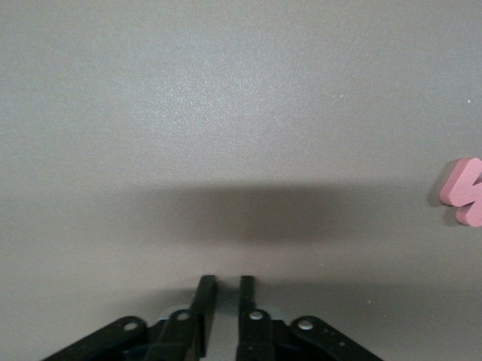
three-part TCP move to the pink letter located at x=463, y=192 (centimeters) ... 12 right; 6 up; 2 back
